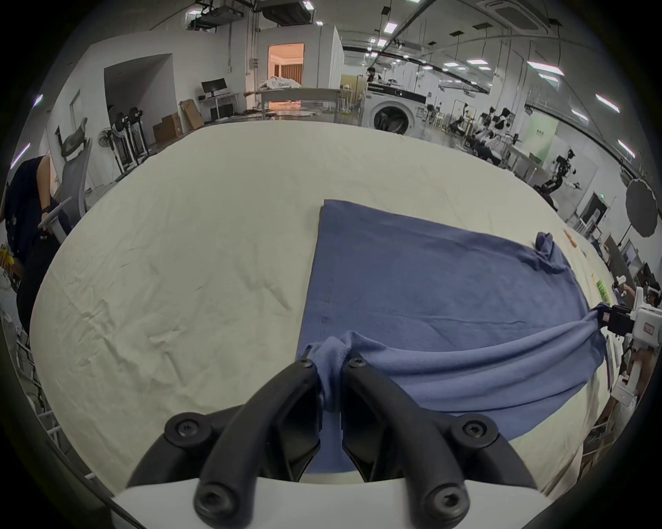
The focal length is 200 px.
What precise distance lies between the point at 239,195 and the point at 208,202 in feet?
0.175

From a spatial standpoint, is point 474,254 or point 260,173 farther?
point 260,173

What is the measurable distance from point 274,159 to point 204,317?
369 millimetres

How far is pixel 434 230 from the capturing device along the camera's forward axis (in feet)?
0.841

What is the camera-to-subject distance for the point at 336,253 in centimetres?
21.7

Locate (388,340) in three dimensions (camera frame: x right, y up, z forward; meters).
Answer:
(0.050, -0.066, 0.159)

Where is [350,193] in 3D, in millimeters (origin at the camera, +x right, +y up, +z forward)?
(31, 118, 308)

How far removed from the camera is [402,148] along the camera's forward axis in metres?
0.553

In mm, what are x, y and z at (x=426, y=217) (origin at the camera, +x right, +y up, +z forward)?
(154, 77, 287)

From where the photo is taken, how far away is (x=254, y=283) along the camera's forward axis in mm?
184

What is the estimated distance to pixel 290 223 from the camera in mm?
245

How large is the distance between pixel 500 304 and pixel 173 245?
438mm

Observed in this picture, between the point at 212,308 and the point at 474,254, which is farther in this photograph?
the point at 474,254

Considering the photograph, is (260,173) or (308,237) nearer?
(308,237)

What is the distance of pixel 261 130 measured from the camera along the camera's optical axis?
59.4 cm

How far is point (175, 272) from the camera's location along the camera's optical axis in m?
0.179

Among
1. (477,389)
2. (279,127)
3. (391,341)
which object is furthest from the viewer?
(279,127)

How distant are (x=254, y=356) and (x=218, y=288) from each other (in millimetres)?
81

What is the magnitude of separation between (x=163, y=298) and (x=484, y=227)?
511 millimetres

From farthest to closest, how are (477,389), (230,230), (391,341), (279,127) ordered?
(279,127), (230,230), (391,341), (477,389)

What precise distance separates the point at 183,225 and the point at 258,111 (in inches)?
246.19

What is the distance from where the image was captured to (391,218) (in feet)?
0.865

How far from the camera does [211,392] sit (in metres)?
0.114
